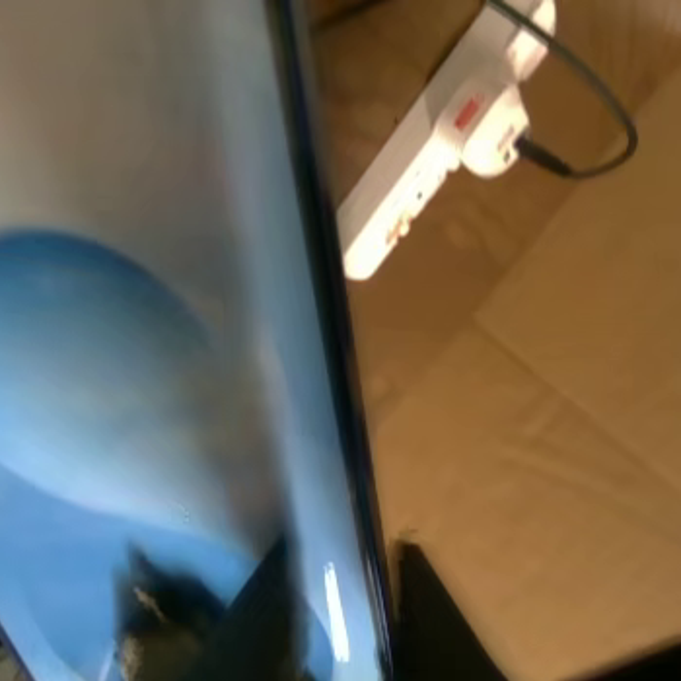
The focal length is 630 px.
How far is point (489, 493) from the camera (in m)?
0.76
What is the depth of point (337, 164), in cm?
37.5
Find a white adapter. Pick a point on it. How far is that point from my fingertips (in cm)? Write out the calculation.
Where the fingertips would meet: pixel (344, 574), depth ≈ 9.5 cm
White adapter: pixel (465, 123), depth ≈ 36.7 cm
Forward = object depth − fingertip depth = 36.7 − 9.5 = 27.2 cm
Right of the fingertips ≈ 6.8 cm
Down from the fingertips ≈ -16.6 cm
Total distance = √(forward² + right² + down²) = √(27.2² + 6.8² + (-16.6)²) = 32.6 cm
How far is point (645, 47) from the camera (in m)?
0.61
